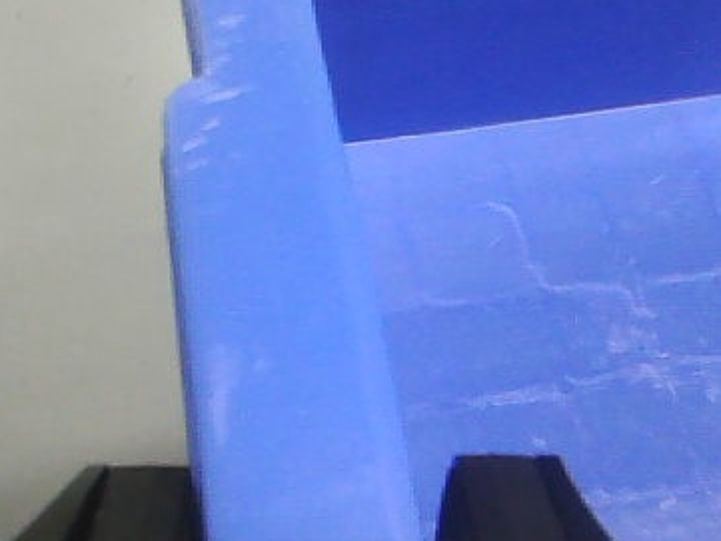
depth of the spot at pixel column 466, row 100
31.3 cm
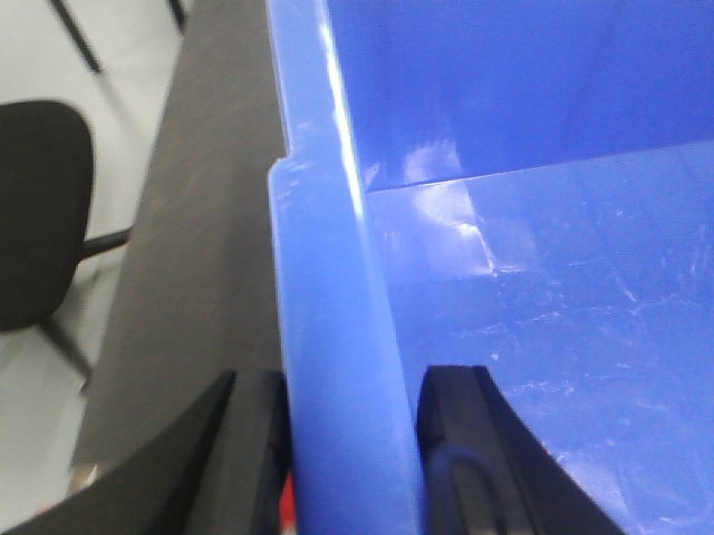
depth of the spot at pixel column 252, row 97
62.4 cm
